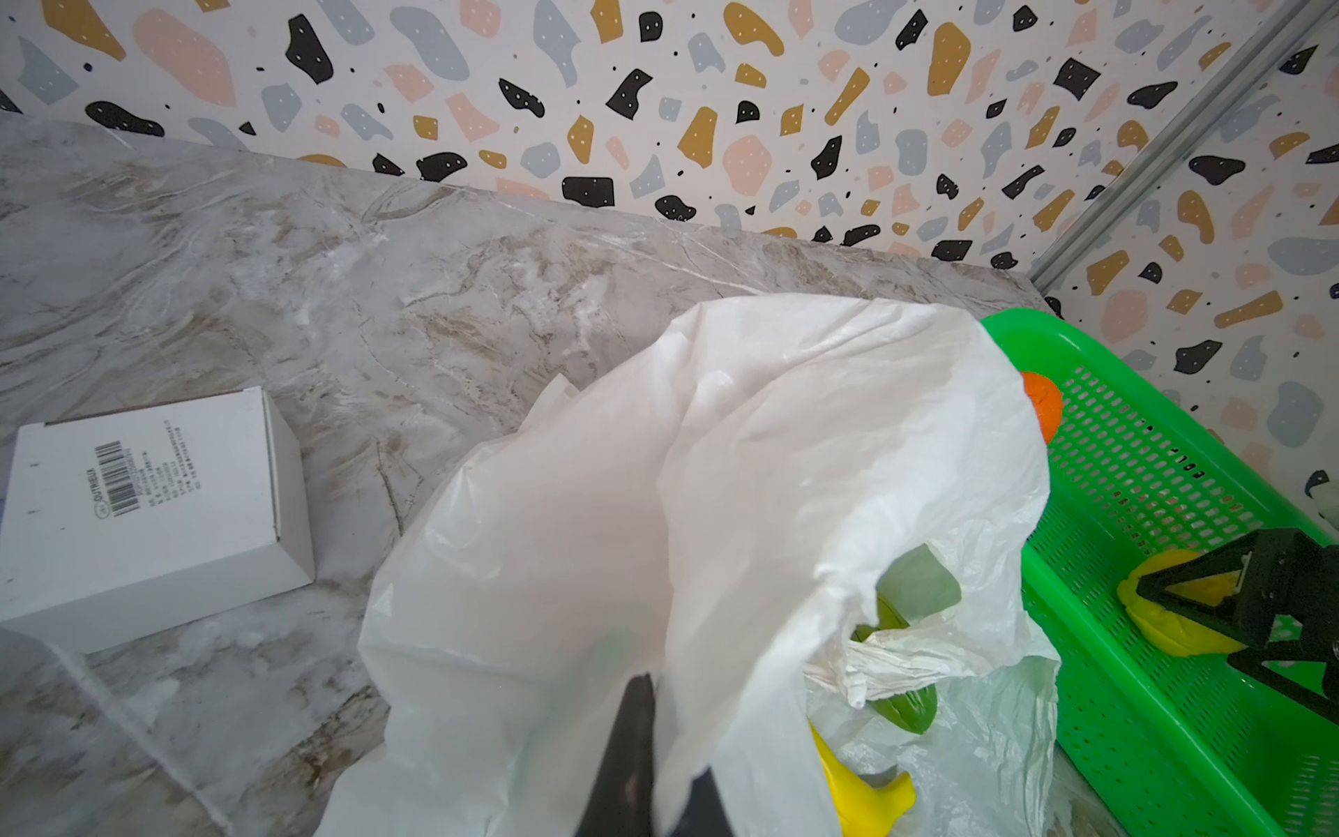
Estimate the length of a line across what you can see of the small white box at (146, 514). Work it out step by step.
True size ≈ 10.0 cm
Endpoints: (129, 411), (165, 629)
Apparent size = √((165 - 129)² + (629 - 411)²) = 221 px
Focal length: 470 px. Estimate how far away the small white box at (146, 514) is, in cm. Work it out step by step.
Depth = focal length · true size / apparent size = 470 · 10.0 / 221 = 21.3 cm
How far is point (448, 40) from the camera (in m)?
0.397
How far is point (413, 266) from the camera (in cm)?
39.6
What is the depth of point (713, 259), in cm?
50.8
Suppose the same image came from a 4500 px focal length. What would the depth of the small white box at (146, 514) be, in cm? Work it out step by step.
Depth = focal length · true size / apparent size = 4500 · 10.0 / 221 = 203.6 cm
